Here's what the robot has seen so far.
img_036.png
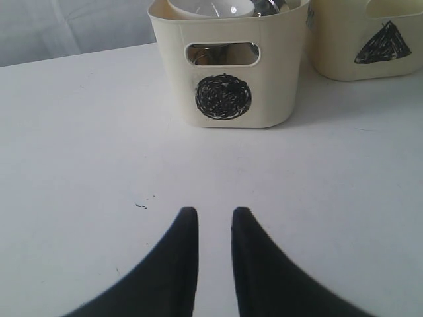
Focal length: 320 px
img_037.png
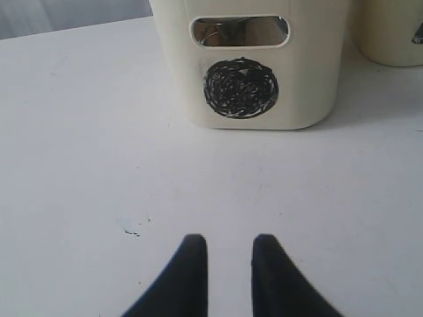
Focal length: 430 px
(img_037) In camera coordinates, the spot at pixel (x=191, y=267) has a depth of four inches.
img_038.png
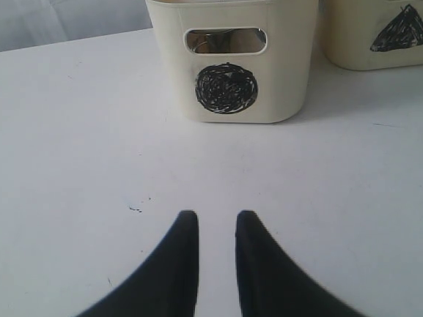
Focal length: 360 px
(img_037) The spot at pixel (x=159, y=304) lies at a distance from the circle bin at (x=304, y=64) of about thirteen inches.
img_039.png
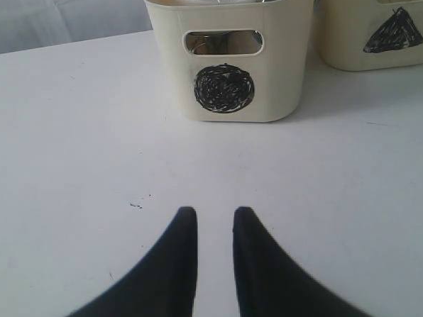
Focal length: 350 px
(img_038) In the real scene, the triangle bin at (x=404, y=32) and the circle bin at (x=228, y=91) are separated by ten inches, point to point.
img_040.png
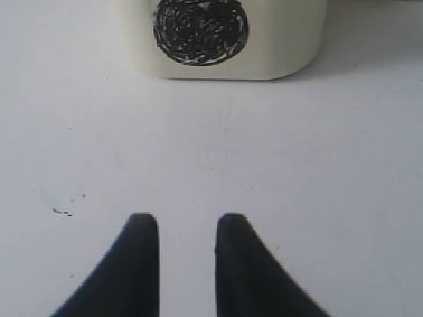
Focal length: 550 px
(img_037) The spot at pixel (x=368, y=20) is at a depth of nineteen inches.
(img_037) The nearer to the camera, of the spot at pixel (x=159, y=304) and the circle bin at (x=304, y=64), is the spot at pixel (x=159, y=304).
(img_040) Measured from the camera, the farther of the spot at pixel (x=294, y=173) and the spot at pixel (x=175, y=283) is the spot at pixel (x=294, y=173).
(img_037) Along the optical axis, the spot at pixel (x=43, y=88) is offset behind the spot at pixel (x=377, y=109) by five inches.
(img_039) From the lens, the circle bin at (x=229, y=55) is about fourteen inches away.
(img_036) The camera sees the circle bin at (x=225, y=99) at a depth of fifteen inches.
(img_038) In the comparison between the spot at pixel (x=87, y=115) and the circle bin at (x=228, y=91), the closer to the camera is the circle bin at (x=228, y=91).
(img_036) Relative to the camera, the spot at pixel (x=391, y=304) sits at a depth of nine inches.
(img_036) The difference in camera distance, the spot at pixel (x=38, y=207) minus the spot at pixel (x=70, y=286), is three inches.
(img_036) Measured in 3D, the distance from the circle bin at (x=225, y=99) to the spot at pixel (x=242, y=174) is four inches.
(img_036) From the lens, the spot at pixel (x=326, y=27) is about seventeen inches away.
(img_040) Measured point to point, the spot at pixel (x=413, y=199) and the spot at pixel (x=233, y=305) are eleven inches apart.
